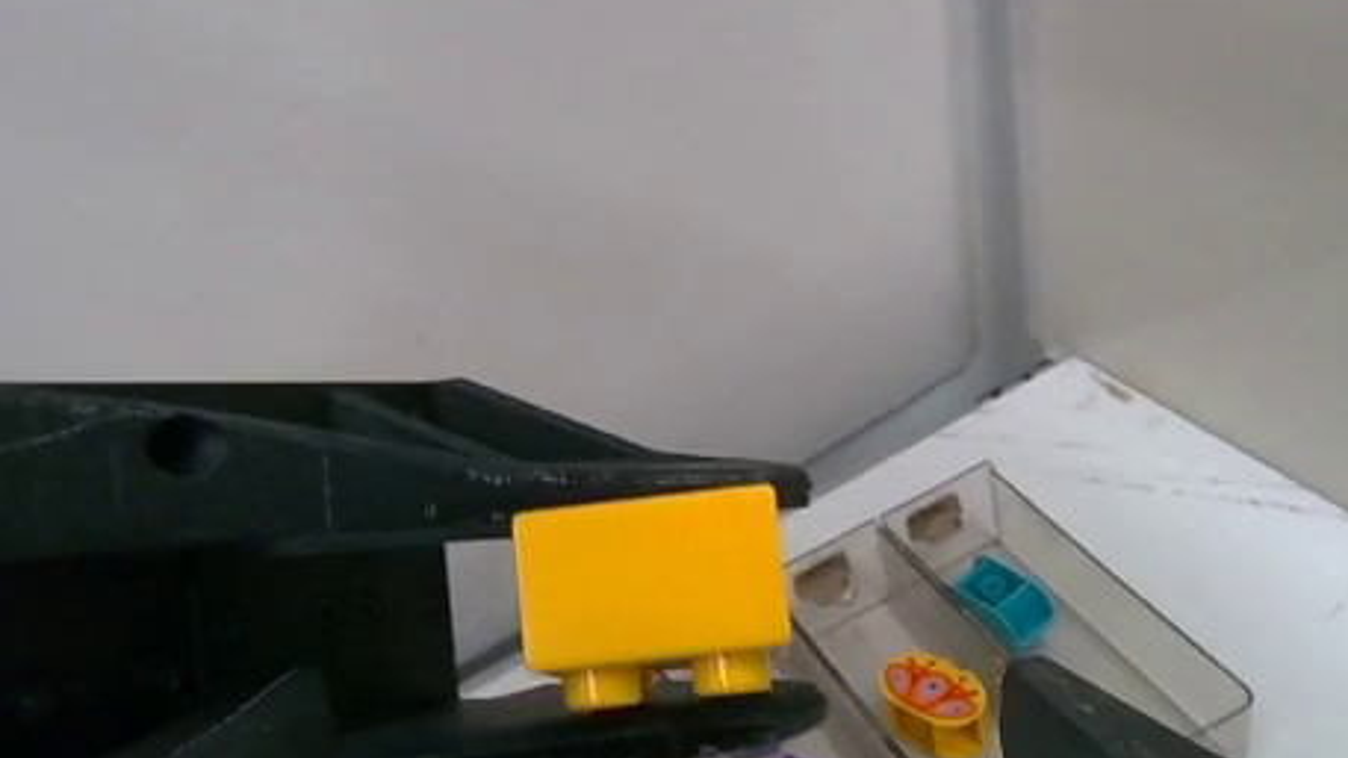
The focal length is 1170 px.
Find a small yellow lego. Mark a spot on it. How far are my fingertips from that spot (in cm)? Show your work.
Where the fingertips would meet: pixel (663, 687), depth: about 14.9 cm
Small yellow lego: pixel (635, 585), depth: about 14.8 cm
Ahead = object depth - fingertip depth = 14.8 - 14.9 = -0.1 cm
Right of the fingertips: about -0.4 cm
Down from the fingertips: about -1.3 cm
Total distance = sqrt(ahead^2 + right^2 + down^2) = sqrt((-0.1)^2 + (-0.4)^2 + (-1.3)^2) = 1.4 cm
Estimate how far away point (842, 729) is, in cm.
67.0
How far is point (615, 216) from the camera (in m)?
0.75
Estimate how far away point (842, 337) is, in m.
0.91
